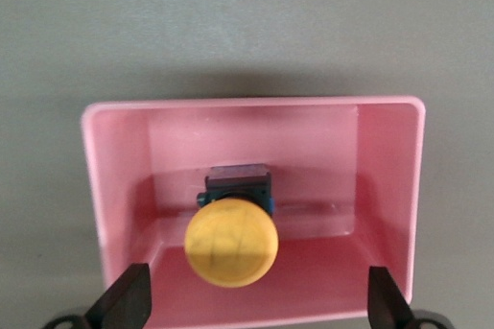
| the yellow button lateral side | Left. |
